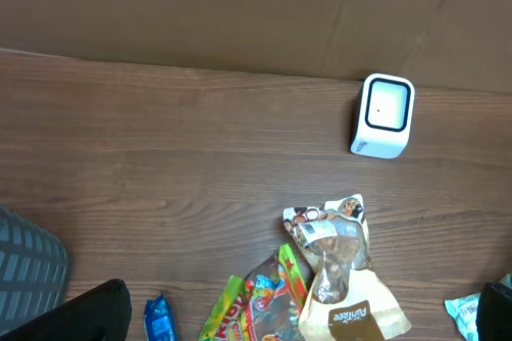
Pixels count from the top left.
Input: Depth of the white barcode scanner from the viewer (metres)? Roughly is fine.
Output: 0.55 meters
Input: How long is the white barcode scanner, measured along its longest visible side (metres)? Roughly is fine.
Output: 0.14 meters
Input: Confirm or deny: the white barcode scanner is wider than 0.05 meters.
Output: yes
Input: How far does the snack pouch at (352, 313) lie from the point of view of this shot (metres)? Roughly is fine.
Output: 0.47 meters
